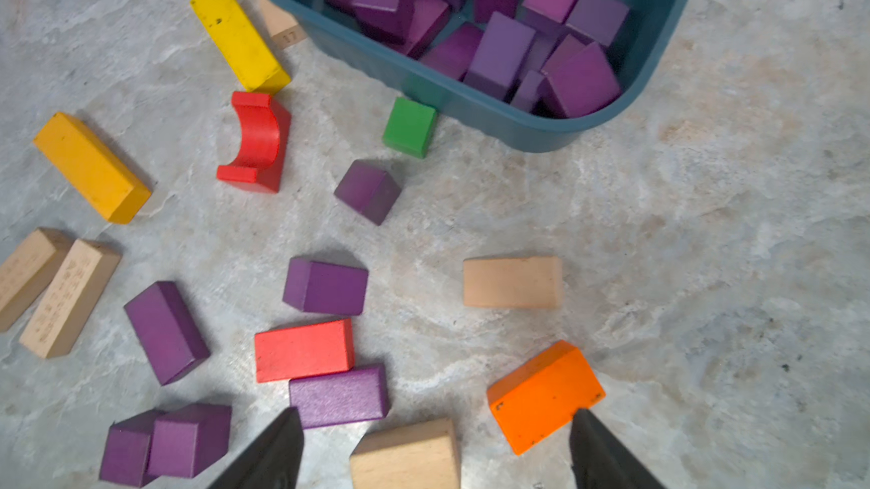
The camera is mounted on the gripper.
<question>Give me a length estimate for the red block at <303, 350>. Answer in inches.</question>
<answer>2.5 in.</answer>
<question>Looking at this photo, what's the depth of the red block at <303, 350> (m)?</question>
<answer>0.221 m.</answer>
